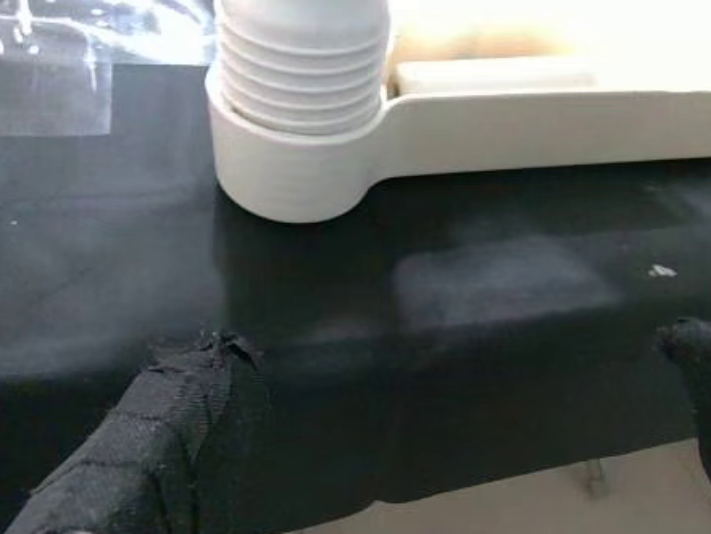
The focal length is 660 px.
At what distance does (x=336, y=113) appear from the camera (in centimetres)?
20.8

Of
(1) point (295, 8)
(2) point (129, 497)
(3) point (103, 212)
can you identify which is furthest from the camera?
(3) point (103, 212)

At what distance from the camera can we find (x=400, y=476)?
10.41 inches

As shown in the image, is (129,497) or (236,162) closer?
(129,497)

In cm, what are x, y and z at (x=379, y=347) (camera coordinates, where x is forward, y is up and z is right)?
(22.1, -2.7, 0.8)

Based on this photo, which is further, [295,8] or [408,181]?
[408,181]

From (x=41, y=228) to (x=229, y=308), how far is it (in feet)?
0.232

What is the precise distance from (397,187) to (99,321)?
0.117 meters

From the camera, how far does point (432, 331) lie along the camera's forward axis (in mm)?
224

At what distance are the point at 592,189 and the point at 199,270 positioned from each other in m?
0.164

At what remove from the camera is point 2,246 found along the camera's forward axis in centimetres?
22.1

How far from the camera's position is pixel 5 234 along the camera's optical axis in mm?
225

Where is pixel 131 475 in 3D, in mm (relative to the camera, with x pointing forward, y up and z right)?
(66, -21, -22)

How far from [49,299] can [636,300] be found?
0.669 ft

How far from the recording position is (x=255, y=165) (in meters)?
0.222

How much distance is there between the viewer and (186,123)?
27.3 centimetres

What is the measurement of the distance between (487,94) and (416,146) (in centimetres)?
3.2

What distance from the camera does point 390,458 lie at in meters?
0.255

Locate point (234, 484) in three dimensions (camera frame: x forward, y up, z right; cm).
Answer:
(8.9, -3.0, -1.6)

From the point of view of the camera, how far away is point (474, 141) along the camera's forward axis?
25.3 centimetres

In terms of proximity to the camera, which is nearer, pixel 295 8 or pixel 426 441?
pixel 295 8

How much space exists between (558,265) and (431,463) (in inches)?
3.78

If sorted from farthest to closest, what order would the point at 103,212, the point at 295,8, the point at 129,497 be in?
the point at 103,212, the point at 295,8, the point at 129,497
